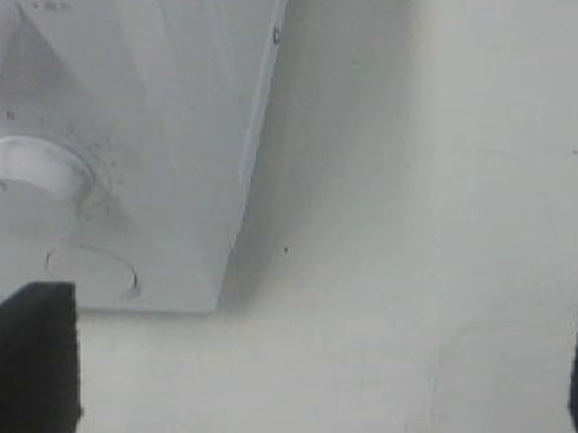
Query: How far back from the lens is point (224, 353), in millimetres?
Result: 389 millimetres from the camera.
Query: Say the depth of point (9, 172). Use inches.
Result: Depth: 11.5 inches.
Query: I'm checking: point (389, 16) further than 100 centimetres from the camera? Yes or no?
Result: no
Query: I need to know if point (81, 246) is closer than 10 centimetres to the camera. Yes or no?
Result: no
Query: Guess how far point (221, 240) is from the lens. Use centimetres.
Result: I'd say 37.6 centimetres.
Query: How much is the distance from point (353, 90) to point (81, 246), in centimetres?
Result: 18.4 centimetres
